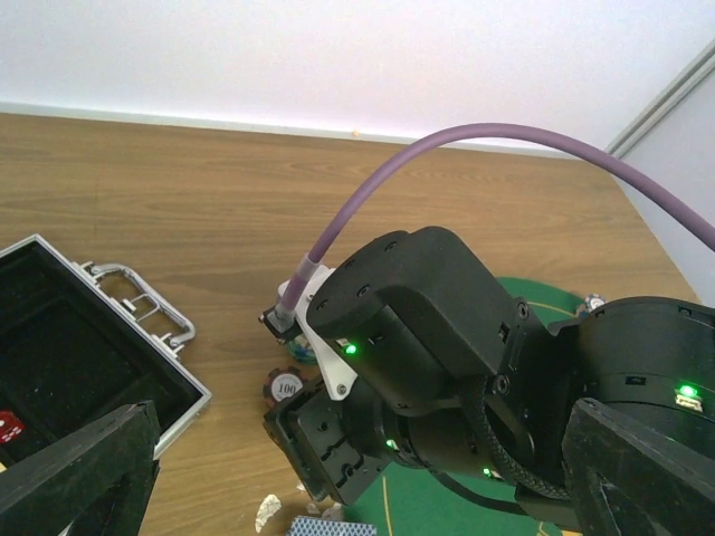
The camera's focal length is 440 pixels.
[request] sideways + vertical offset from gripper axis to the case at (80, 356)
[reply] It's 21.5 cm left and 13.3 cm down in the gripper's frame.
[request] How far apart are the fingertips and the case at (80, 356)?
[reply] 32.6 cm in a straight line.
